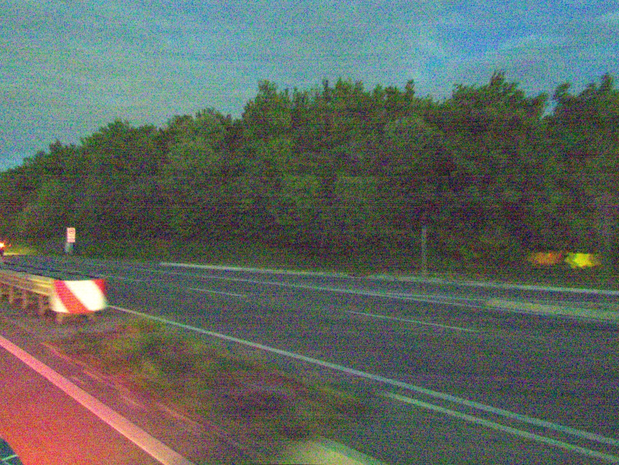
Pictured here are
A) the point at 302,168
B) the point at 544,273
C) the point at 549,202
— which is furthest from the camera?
the point at 302,168

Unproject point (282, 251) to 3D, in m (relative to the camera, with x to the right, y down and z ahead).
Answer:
(-1.89, 1.28, 26.98)

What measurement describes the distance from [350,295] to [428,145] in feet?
49.9

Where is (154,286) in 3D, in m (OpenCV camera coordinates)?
(-5.04, 1.72, 12.23)

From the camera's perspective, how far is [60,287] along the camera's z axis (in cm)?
593

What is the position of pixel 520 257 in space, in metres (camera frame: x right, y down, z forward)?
(11.52, 1.30, 21.93)

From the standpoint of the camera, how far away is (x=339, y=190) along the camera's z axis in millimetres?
25721

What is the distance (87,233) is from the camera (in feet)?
152

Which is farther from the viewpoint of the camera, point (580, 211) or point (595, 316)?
point (580, 211)

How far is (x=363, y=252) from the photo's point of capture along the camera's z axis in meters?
24.9

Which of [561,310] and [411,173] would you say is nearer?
[561,310]

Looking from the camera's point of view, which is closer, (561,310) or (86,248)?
(561,310)

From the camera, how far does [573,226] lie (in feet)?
68.4

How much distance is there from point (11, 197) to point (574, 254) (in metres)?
85.0

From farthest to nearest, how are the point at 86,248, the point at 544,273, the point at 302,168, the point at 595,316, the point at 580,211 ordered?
the point at 86,248 > the point at 302,168 > the point at 580,211 > the point at 544,273 > the point at 595,316

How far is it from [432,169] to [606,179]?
34.4ft

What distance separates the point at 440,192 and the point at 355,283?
10.9 metres

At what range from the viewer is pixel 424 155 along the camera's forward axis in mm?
28019

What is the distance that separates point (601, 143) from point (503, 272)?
9889 mm

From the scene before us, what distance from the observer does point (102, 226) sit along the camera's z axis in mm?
43834

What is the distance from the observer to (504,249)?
21990 mm

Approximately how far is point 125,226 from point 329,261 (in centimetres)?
2595

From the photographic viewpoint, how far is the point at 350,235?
76.7ft
